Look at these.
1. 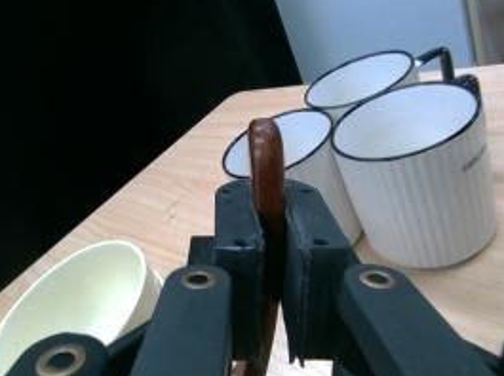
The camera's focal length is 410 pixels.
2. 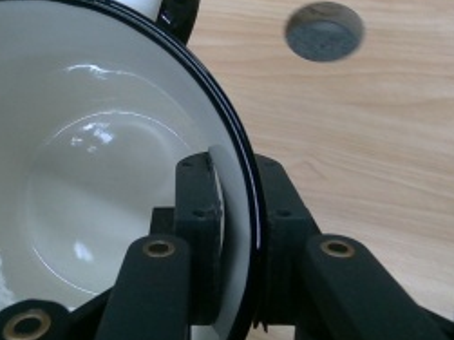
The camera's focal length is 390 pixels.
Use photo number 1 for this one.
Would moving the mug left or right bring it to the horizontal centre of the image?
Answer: left
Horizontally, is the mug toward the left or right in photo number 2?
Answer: left
